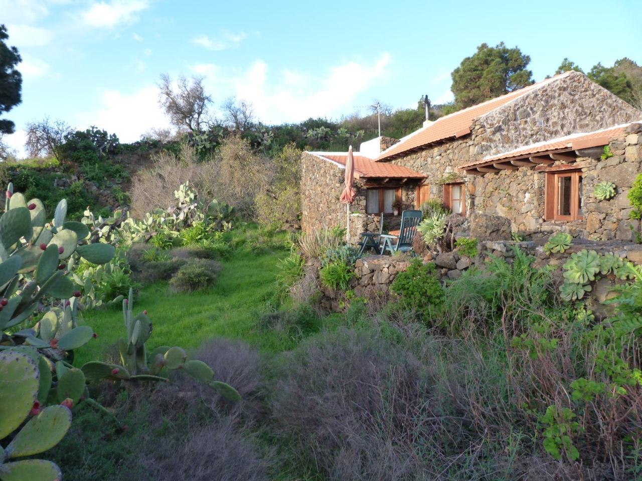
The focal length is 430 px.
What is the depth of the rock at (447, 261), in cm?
627.7
